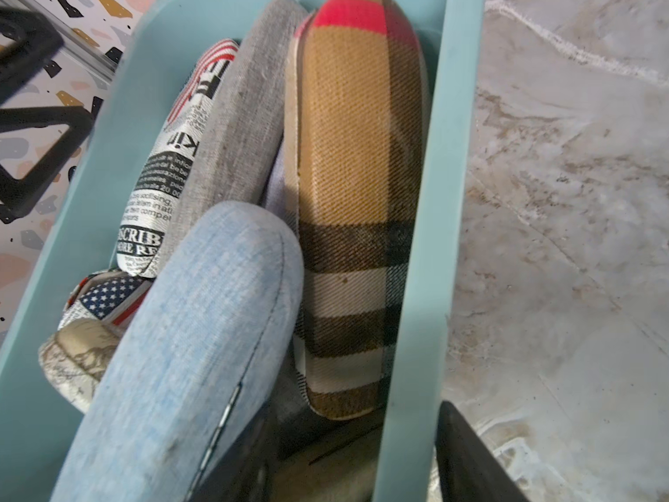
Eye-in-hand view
Relative to the gripper, how far over to the left or right is the light blue case at 24,423? left: 184 mm
How far past the fingertips, in the pointing direction, is the light blue case at 24,423? 42 mm
